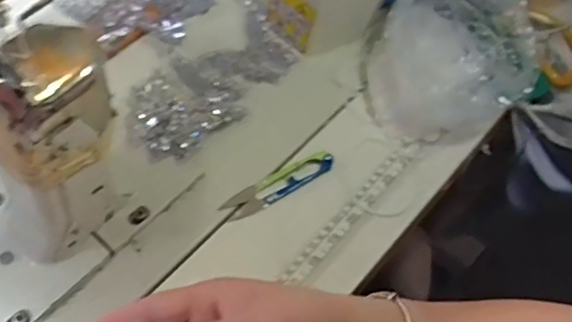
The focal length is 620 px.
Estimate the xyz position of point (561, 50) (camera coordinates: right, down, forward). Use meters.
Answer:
(0.270, -0.108, 0.618)

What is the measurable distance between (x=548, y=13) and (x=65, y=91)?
1.621 feet

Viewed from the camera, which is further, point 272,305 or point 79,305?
point 79,305

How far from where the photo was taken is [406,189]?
52.2 centimetres

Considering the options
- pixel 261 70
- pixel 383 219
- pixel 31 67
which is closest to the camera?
pixel 31 67

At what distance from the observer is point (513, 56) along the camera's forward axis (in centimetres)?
56.2

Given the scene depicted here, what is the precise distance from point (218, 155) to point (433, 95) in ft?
0.607

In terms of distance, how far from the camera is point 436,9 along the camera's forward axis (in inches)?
21.46

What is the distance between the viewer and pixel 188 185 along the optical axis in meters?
0.509

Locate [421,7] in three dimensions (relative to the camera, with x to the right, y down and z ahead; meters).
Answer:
(0.116, -0.131, 0.540)

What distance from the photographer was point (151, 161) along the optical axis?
50.0 cm

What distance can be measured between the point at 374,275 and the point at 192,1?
37.3 cm

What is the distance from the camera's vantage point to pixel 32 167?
346mm

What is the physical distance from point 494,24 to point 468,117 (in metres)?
0.104

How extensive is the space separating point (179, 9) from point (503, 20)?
0.955ft

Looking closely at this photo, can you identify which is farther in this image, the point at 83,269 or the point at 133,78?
the point at 133,78

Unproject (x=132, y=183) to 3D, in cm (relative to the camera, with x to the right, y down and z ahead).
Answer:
(-12.0, 1.8, 48.5)

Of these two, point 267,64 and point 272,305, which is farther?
point 267,64

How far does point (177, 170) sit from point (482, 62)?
0.294m

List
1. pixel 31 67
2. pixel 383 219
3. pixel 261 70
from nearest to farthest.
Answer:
pixel 31 67, pixel 383 219, pixel 261 70

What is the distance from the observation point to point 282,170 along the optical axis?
51.8 cm

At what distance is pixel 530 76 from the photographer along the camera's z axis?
0.542m

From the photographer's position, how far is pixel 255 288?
35.5cm
